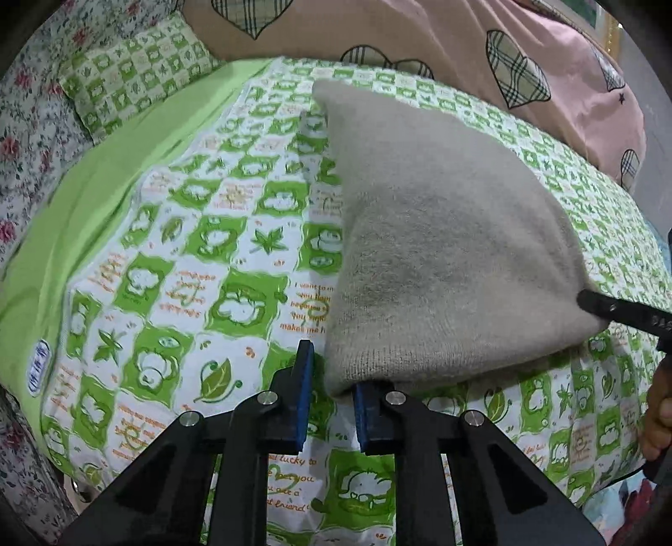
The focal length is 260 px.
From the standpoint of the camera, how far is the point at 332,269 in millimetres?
163

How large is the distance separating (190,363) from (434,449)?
0.399ft

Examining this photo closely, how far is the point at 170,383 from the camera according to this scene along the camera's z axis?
4.39 inches

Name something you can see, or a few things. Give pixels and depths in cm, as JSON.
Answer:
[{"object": "beige garment", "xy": [441, 235], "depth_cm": 11.7}, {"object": "green checked bedsheet", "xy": [176, 269], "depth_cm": 15.1}]

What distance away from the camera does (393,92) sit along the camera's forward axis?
0.35 metres

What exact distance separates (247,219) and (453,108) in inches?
17.02

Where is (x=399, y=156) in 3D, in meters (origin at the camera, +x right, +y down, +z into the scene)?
(0.040, -0.074, 0.136)

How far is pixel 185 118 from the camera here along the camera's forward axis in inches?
11.33

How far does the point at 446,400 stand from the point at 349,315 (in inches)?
2.99

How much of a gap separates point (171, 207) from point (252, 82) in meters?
0.32

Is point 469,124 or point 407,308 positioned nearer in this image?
point 407,308

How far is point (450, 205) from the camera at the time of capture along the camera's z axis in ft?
0.41

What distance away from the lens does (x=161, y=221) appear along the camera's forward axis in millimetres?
170

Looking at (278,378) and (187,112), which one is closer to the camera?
(278,378)

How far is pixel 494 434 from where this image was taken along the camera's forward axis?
54 mm

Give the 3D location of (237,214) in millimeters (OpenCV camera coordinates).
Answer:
(-72, -52, 185)

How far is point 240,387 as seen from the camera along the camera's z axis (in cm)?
11.7

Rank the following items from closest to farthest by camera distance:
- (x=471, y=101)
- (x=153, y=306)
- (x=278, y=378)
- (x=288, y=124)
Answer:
(x=278, y=378)
(x=153, y=306)
(x=288, y=124)
(x=471, y=101)
